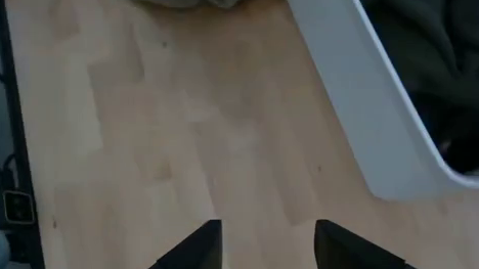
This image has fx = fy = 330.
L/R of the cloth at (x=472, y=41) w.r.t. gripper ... right
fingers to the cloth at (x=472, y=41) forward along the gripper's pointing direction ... 5.8in
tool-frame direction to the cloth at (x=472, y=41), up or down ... up
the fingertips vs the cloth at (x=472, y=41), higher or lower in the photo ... lower
